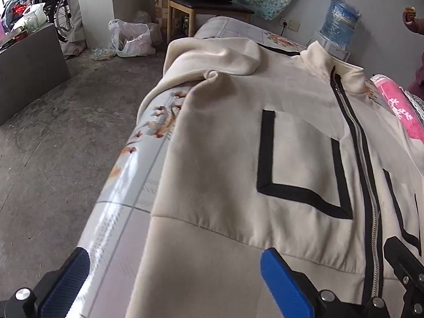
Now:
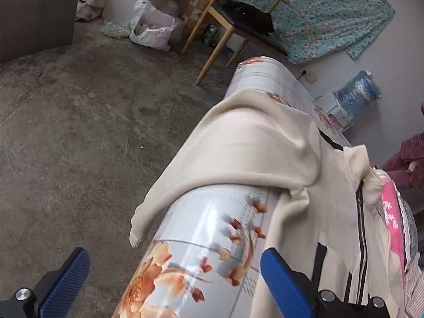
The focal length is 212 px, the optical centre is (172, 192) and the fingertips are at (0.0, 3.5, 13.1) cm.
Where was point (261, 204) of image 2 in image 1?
[182, 94]
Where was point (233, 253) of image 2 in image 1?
[157, 121]
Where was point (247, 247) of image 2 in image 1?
[170, 116]
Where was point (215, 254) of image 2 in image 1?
[145, 126]
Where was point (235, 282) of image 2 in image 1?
[159, 135]
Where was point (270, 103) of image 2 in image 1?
[195, 41]
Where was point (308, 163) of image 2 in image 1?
[236, 62]
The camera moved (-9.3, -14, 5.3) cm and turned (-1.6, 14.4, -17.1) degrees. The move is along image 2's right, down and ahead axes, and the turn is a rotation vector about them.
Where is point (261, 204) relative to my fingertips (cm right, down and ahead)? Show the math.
In image 1: (182, 94)
Lens distortion: too large to triangulate
Depth by eye ≈ 18.6 cm
Right of the camera ≈ 8.3 cm
Down from the camera ≈ 1.1 cm
From the fingertips = (right, down, depth) - fingertips = (8.3, 1.1, 18.6) - (0.0, 3.5, 13.1) = (8.3, -2.4, 5.5) cm
If I closed now, would that point be between the fingertips? no
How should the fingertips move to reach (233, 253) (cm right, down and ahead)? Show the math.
In image 1: (157, 121)
Lens distortion: small
Without the rotation = (157, 121) rotated by (1.6, -14.4, 17.1) degrees = (126, 102)
Parallax in y = 102 - 253 = -151 px
Pixels from centre = 102 - 192 = -90 px
Depth = (focal length * move down - pixels from centre * move ahead) / parallax = (212 * (-14) - (-90) * 5.3) / (-151) = (-2968 - (-477)) / (-151) = -2491 / (-151) = 16.5 cm
Right of the camera ≈ 5.0 cm
Down from the camera ≈ 5.0 cm
From the fingertips = (right, down, depth) - fingertips = (5.0, 5.0, 16.5) - (0.0, 3.5, 13.1) = (5.0, 1.5, 3.4) cm
If I closed now, would that point be between the fingertips? no
